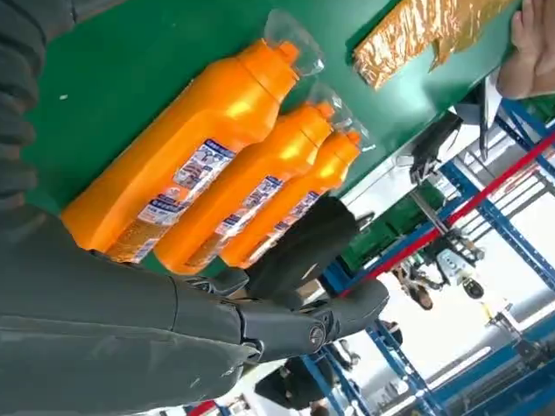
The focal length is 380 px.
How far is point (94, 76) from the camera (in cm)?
27.5
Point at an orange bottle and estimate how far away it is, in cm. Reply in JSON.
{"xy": [277, 158], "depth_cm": 42.1}
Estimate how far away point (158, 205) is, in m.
0.34
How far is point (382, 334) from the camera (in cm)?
293.6
